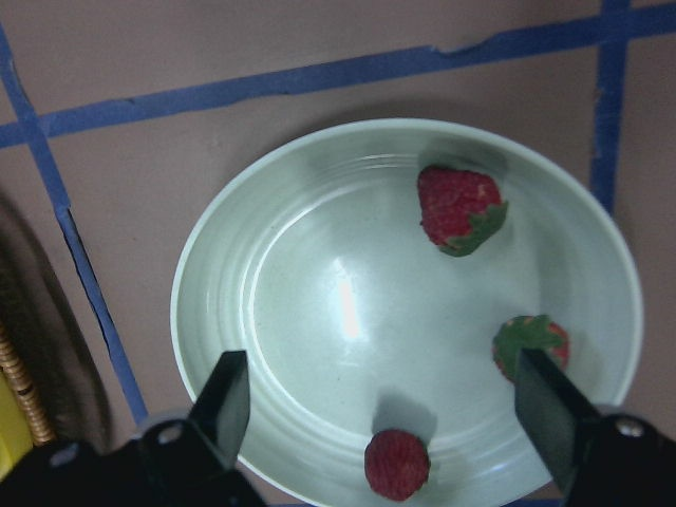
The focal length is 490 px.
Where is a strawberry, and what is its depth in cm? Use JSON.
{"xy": [463, 206], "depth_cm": 17.7}
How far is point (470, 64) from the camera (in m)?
0.185
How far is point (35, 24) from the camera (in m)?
0.196
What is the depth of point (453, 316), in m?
0.222
